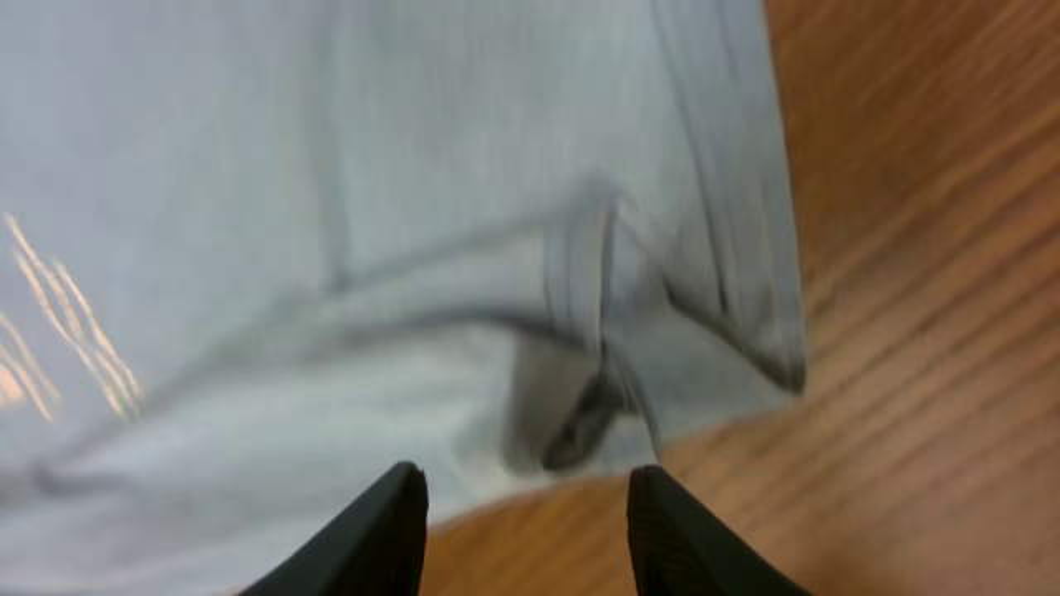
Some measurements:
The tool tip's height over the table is 8 centimetres.
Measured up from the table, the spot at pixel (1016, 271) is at 0 centimetres.
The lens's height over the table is 16 centimetres.
